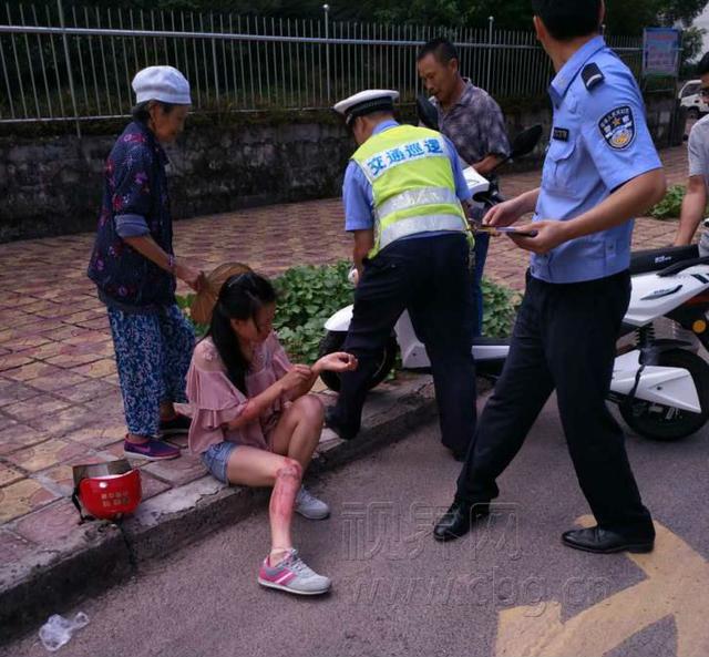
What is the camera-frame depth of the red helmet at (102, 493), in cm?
276.8
